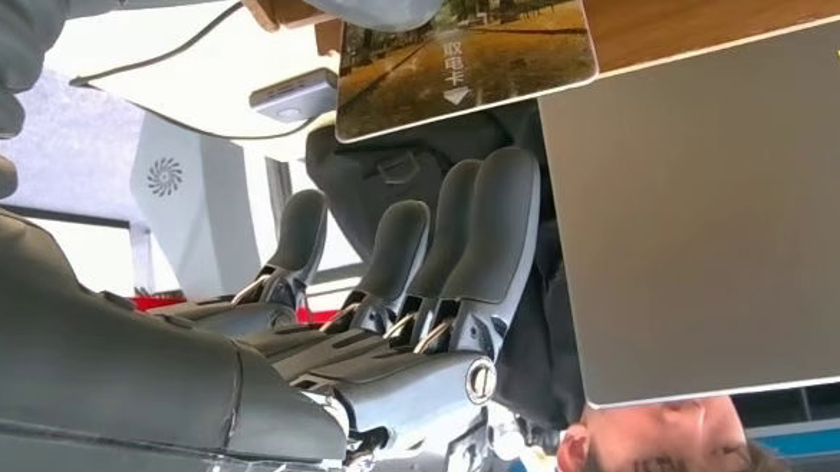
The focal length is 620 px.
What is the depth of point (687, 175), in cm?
29.4
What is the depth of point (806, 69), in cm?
29.9
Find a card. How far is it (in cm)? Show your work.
Location: (500, 52)
Edge pixels: (339, 79), (584, 18)
Apparent size = √((584 - 339)² + (79 - 18)²) = 252 px
Actual size ≈ 5.5 cm
Depth = focal length · actual size / apparent size = 620 · 5.5 / 252 = 13.5 cm
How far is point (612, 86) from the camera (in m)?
0.328
